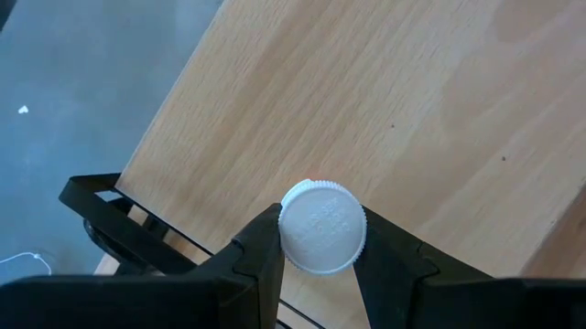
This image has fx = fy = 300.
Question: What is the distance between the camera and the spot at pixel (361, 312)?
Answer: 150mm, roughly.

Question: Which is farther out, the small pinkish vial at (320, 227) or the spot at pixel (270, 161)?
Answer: The spot at pixel (270, 161), it's more distant.

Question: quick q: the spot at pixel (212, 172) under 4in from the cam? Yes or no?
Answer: no

